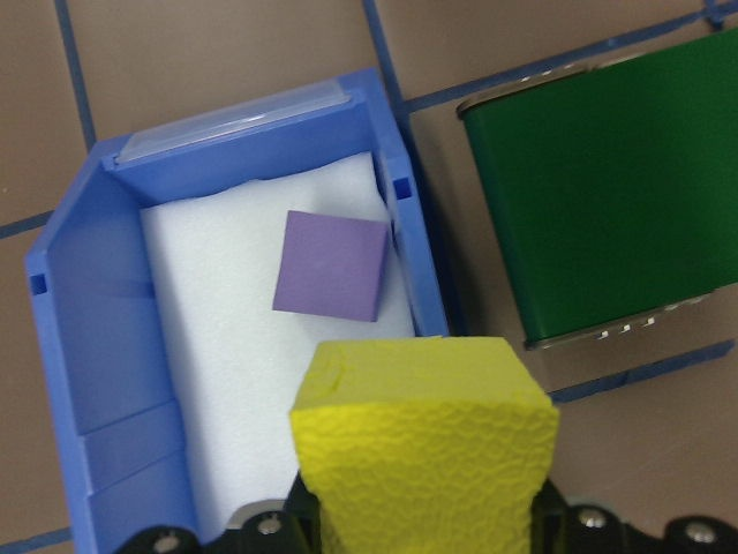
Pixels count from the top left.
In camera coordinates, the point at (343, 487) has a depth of 12.3cm.
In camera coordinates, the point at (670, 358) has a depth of 38.8cm.
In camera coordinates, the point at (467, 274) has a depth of 40.0cm.
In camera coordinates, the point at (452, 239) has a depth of 40.2cm.
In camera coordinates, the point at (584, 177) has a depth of 32.9cm.
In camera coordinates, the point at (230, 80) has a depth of 42.0cm.
